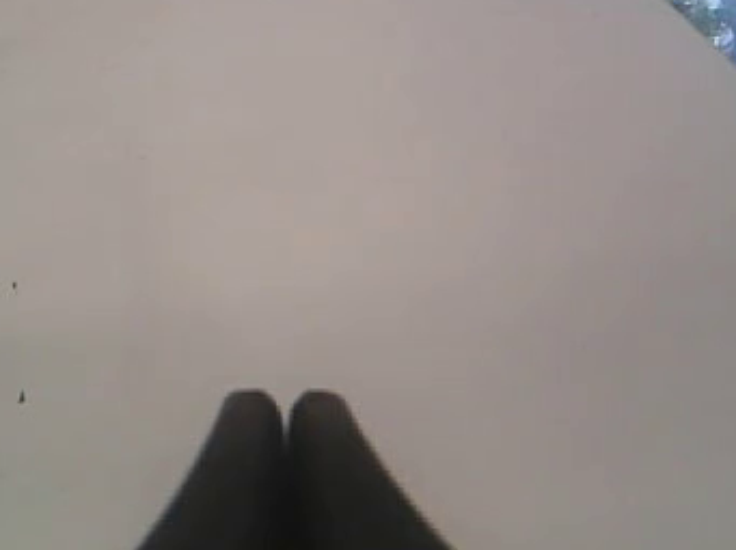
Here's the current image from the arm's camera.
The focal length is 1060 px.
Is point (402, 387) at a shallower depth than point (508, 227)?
Yes.
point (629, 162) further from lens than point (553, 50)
No.
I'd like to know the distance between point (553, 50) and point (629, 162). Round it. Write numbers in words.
Ten centimetres.
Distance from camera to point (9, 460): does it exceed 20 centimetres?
Yes.
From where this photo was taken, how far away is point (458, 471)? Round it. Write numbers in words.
Thirty-three centimetres.
